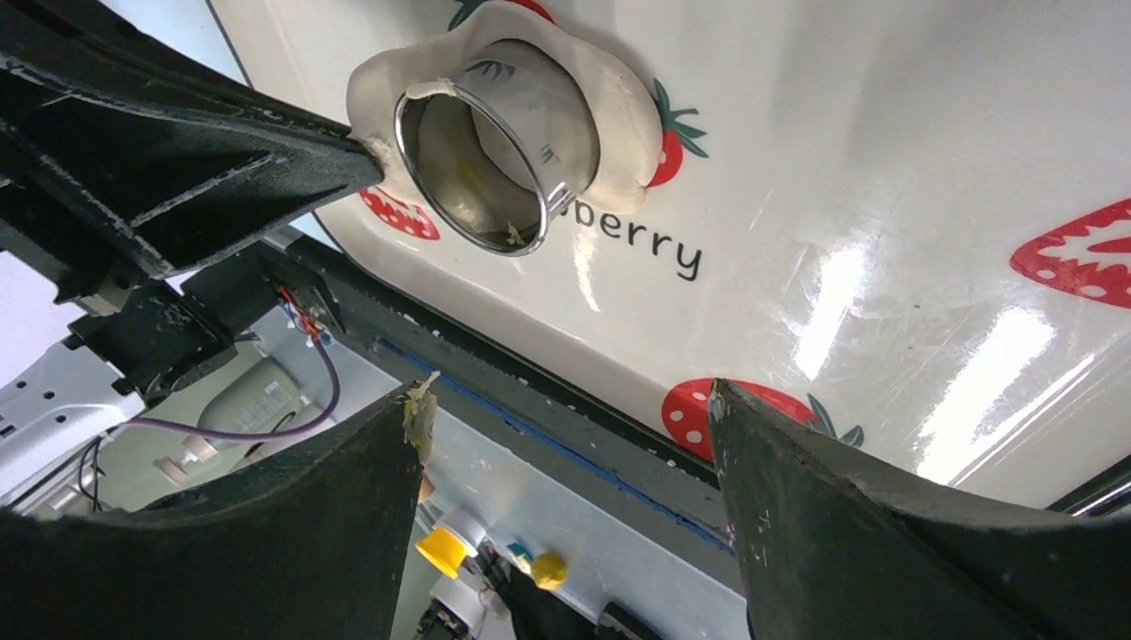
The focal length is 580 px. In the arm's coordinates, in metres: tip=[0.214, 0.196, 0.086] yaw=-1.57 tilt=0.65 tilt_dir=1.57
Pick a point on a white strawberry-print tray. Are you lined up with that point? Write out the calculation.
White strawberry-print tray: pixel (870, 256)
Where the gripper would land, going straight down: (704, 235)
Error right in the image ≈ 0.047 m
Error up in the image ≈ 0.018 m (measured in the arm's xy plane; from this camera angle, the point appears below the landing spot)
Image right, in the arm's axes = (cos(yaw), sin(yaw)) = (cos(-1.57), sin(-1.57)) = (0.001, -1.000)
Image up, in the arm's axes = (-sin(yaw), cos(yaw)) = (1.000, 0.001)
Move = error right × image right + error up × image up = 0.047 × (0.001, -1.000) + 0.018 × (1.000, 0.001) = (0.018, -0.047) m
New position = tip + move = (0.214, 0.196) + (0.018, -0.047) = (0.232, 0.149) m
Length of the move = √(0.018² + (-0.047)²) = 0.050 m
Lined up (within 0.02 m)? 0.050 ≥ 0.02, so no
